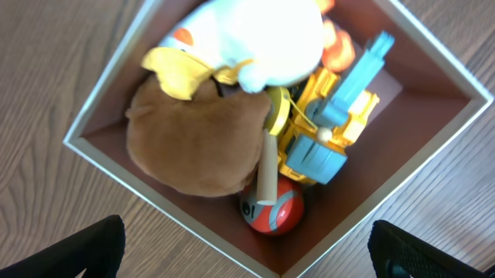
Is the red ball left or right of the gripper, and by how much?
0.8in right, more or less.
